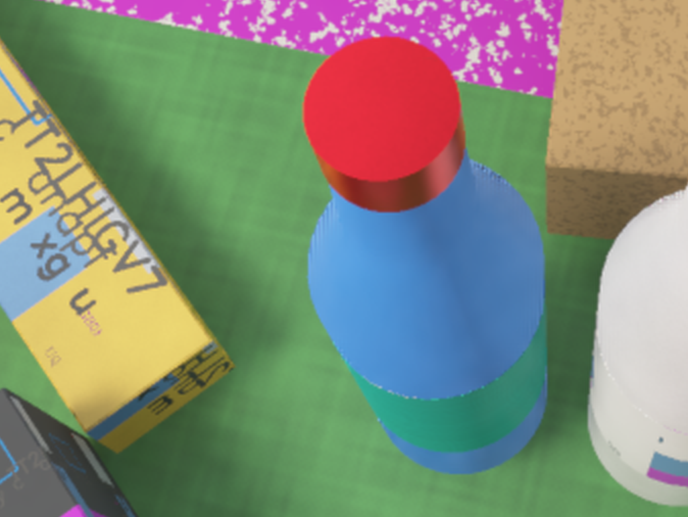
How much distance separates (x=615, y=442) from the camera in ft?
1.346

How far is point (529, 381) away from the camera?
39.5cm

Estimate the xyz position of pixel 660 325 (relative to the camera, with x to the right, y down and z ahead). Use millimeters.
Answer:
(72, 15, 310)

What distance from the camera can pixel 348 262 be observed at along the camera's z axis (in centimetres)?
31.5

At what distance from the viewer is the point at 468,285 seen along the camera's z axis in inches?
12.38

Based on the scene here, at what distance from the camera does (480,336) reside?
12.98 inches

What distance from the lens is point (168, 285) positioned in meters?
0.465

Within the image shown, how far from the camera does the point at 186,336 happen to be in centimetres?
45.9

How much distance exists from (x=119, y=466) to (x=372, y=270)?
208 mm

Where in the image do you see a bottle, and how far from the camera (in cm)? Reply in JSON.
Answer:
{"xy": [425, 260], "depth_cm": 29.9}

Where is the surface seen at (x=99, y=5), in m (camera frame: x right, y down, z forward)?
(-0.096, -0.099, 0.547)

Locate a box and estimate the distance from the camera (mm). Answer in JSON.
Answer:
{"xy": [678, 17], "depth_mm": 439}

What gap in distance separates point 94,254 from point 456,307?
19.0 cm

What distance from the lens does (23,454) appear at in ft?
1.343
